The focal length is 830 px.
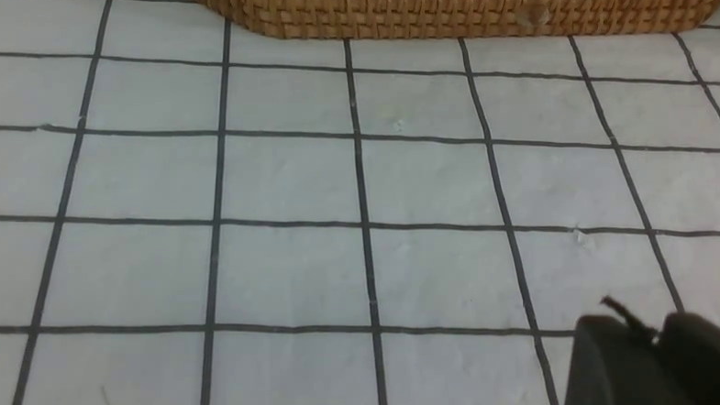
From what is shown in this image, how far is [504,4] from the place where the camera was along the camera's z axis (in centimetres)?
33.8

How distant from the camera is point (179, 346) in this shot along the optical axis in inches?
9.20

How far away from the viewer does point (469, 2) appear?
13.12 inches

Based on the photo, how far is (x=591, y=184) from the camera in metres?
0.30

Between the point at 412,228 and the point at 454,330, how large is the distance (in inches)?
1.57

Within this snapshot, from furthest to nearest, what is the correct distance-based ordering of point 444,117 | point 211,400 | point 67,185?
point 444,117 > point 67,185 > point 211,400

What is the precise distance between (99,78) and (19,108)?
31 mm

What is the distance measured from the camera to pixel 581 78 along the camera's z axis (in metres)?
0.34

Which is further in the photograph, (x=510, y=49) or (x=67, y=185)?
(x=510, y=49)

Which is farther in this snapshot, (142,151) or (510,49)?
(510,49)

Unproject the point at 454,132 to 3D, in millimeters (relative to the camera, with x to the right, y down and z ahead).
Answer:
(35, -26, 308)

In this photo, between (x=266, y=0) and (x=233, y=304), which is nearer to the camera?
(x=233, y=304)

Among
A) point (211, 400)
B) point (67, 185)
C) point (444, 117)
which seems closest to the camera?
point (211, 400)

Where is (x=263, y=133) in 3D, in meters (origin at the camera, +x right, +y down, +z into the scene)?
(-0.035, -0.025, 0.295)

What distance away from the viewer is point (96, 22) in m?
0.33

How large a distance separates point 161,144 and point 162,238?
4.3cm

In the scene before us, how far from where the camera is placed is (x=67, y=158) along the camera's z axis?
277mm

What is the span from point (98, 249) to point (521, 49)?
0.19 meters

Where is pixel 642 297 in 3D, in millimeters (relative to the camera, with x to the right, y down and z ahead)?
(88, 30, 266)

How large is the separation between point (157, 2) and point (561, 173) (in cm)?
17.8

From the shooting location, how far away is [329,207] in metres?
0.28

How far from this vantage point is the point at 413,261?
264mm

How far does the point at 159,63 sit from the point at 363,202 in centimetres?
10.2
